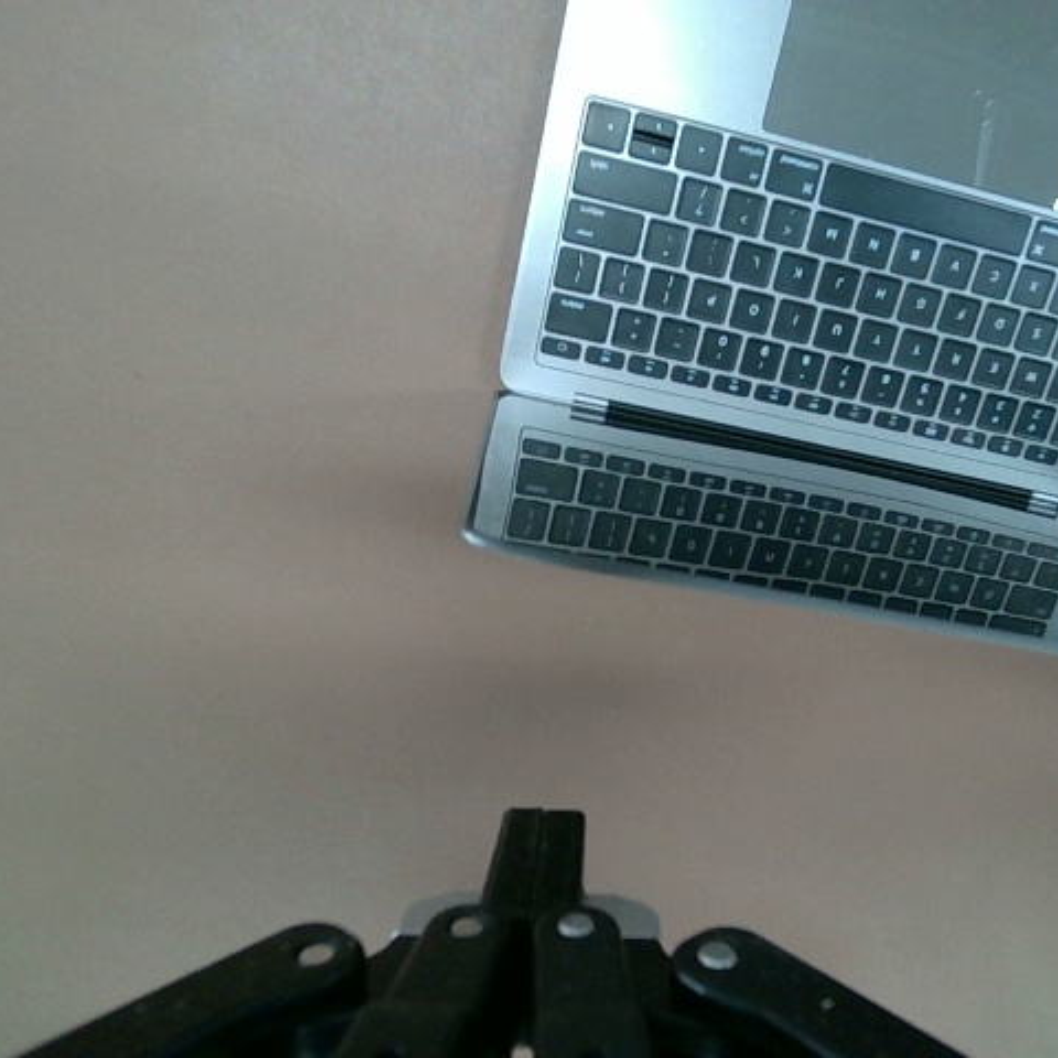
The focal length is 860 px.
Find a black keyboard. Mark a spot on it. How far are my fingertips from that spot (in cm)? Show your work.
Where the fingertips would meet: pixel (541, 861), depth ≈ 16.4 cm
Black keyboard: pixel (748, 270), depth ≈ 35.3 cm
Ahead = object depth - fingertip depth = 35.3 - 16.4 = 18.9 cm
Right of the fingertips ≈ 7.4 cm
Down from the fingertips ≈ -17.4 cm
Total distance = √(ahead² + right² + down²) = √(18.9² + 7.4² + (-17.4)²) = 26.7 cm
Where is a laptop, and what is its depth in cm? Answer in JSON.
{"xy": [904, 247], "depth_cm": 35.5}
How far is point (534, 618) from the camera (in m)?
0.400
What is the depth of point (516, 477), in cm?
36.7
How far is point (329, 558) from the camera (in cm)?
38.3
